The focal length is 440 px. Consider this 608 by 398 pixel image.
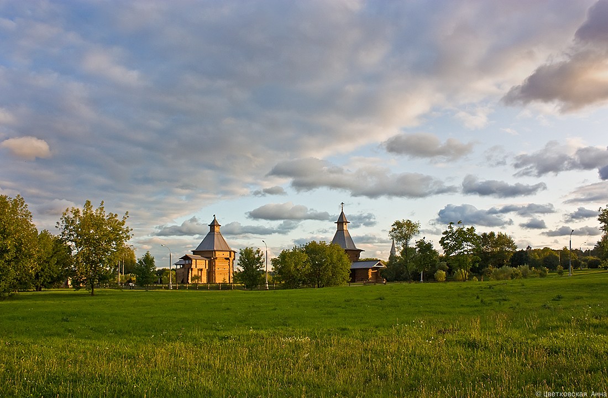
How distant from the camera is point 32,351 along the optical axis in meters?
14.6

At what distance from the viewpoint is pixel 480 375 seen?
10.6 metres

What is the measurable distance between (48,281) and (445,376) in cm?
6039

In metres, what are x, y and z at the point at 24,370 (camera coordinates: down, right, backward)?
(4.55, -7.45, -11.73)

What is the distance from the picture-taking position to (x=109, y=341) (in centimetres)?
1648

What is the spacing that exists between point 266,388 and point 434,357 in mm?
5098

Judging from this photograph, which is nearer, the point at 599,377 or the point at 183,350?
the point at 599,377

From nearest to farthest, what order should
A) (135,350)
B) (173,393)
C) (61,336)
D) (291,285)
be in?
1. (173,393)
2. (135,350)
3. (61,336)
4. (291,285)

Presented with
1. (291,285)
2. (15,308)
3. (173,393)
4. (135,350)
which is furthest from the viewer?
(291,285)

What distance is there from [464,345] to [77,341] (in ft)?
45.4

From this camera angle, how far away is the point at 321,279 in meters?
75.7

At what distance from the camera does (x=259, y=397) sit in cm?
915

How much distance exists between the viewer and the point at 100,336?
17.8 metres

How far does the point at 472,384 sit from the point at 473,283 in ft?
121

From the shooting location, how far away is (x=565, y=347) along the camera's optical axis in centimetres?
1277

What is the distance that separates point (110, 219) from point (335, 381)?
5203cm

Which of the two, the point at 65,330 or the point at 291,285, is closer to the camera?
the point at 65,330

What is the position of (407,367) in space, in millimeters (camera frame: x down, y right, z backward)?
(4396, 2684, -11484)

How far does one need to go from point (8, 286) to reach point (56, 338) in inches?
1284

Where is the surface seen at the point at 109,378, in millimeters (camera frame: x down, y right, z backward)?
(4409, -4789, -10844)

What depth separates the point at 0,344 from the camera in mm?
16078

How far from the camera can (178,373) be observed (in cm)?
1118

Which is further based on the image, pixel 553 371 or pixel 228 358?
pixel 228 358
